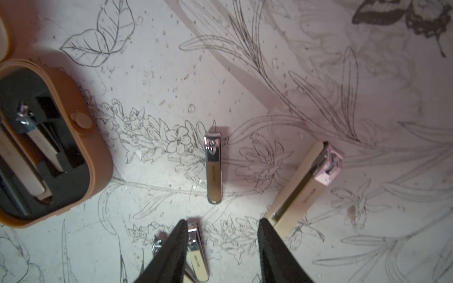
The horizontal offset in the image from the tool tip to the small clipper at (320,168) is 0.067 m right.
To line up on the small clipper at (320,168), the camera view shows the gripper should go up.
